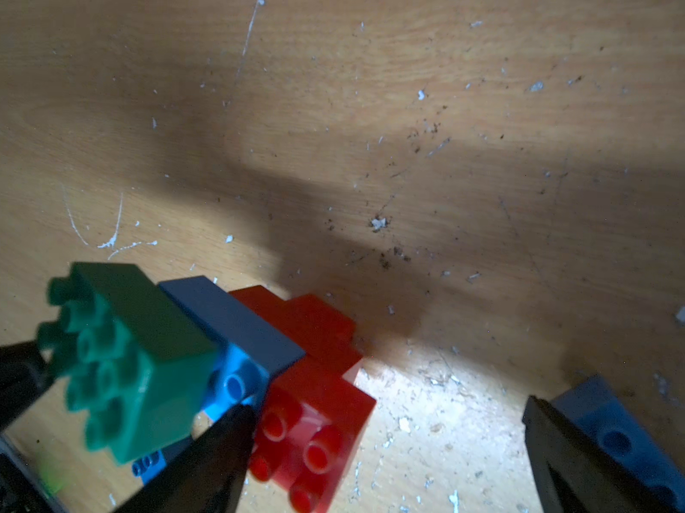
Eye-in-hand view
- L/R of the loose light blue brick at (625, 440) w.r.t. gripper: right
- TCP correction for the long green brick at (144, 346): left by 0.065 meters and up by 0.032 meters
